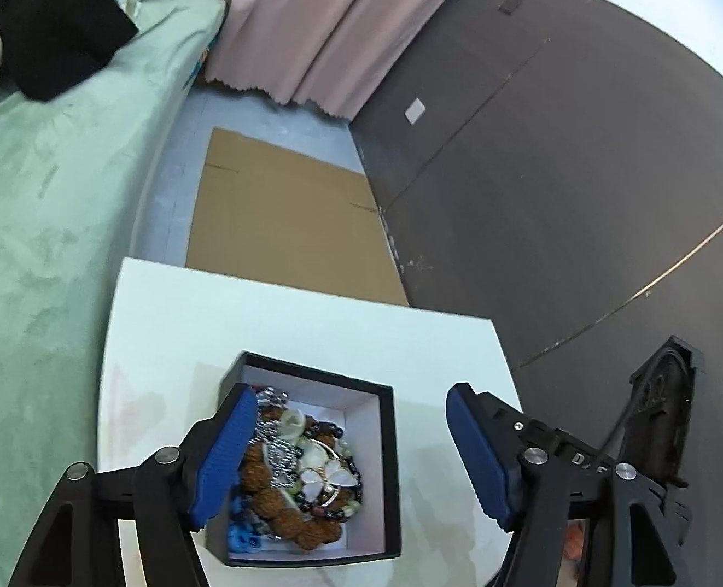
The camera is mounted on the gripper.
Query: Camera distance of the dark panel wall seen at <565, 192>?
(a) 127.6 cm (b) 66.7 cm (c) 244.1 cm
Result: b
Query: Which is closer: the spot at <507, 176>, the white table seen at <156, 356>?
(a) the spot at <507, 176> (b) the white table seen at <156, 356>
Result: b
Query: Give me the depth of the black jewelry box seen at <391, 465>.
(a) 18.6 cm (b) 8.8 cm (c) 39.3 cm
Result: a
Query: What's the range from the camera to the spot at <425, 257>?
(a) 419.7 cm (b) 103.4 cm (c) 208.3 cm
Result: b
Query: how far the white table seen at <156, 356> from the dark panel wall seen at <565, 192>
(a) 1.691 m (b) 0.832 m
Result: b
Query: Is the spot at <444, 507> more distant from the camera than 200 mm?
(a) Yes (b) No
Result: a
